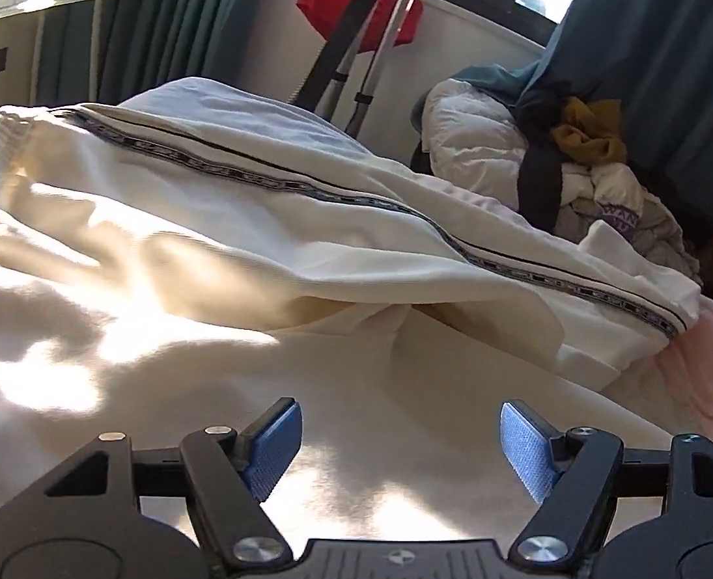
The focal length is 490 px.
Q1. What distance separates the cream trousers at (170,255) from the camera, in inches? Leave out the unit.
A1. 12.0

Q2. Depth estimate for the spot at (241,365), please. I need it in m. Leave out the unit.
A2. 0.284

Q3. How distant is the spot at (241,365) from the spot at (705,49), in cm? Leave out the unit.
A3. 181.0

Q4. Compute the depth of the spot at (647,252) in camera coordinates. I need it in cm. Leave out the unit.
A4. 113.5

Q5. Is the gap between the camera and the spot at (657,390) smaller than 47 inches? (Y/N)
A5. Y.

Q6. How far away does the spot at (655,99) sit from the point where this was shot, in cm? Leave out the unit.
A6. 137.9

